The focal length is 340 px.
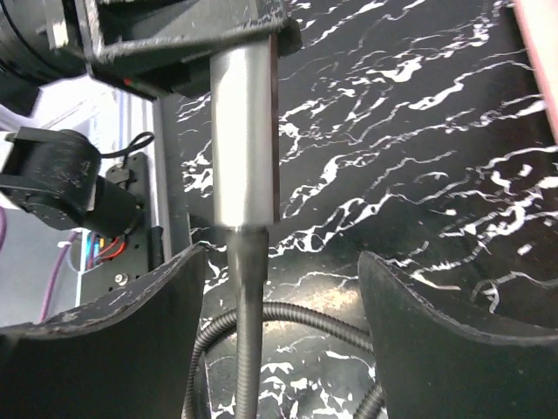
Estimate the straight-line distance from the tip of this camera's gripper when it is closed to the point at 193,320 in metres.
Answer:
0.043

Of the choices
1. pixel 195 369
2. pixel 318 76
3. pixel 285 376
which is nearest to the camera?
pixel 285 376

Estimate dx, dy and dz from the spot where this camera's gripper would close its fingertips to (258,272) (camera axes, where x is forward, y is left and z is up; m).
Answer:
(0.019, 0.010, -0.010)

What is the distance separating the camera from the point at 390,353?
10.8cm

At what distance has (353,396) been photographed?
26.2cm

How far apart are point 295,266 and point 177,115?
306 millimetres

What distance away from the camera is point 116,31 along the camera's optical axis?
0.145m

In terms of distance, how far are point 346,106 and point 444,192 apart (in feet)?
0.483

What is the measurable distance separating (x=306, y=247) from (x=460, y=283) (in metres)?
0.135

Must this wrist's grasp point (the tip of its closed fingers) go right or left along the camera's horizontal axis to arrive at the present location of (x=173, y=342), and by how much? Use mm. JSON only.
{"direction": "left", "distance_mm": 34}

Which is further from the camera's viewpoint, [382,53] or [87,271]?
[87,271]

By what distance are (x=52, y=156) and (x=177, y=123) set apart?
0.197m

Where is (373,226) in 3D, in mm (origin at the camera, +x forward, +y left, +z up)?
(312, -83, -12)

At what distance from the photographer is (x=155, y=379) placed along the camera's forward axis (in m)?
0.097

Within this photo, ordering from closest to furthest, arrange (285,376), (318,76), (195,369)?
(285,376) → (195,369) → (318,76)

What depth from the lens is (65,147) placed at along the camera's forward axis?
1.076 ft

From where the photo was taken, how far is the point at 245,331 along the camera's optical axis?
0.174 m

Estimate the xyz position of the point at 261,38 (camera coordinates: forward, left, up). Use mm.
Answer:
(145, 9, 75)

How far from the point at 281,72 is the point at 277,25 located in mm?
325

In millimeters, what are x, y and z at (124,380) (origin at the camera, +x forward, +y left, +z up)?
(79, 37, -39)

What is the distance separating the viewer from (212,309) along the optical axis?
343 mm

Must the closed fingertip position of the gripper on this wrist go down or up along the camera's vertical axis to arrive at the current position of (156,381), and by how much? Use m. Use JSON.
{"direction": "down", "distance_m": 0.029}

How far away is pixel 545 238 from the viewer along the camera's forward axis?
10.05 inches

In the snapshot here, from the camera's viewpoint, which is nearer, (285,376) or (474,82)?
(285,376)

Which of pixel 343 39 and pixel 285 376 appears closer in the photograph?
pixel 285 376

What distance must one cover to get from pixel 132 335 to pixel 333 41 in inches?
17.31

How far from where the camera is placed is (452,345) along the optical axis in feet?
0.221
